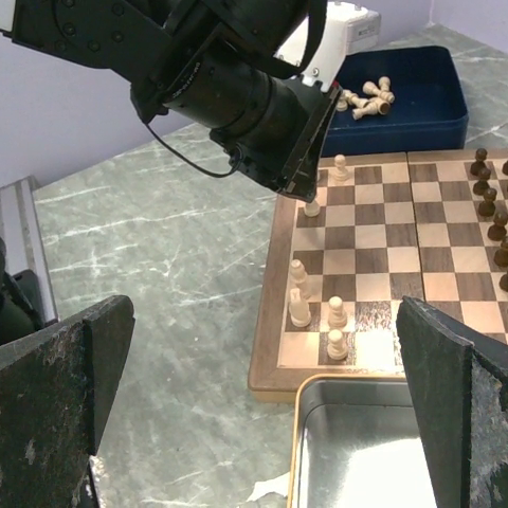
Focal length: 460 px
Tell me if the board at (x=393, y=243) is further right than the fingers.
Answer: yep
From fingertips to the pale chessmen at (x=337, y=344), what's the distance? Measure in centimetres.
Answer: Around 21.6 centimetres, I'd say.
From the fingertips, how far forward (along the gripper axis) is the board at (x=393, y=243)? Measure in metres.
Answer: Close to 0.205 metres.
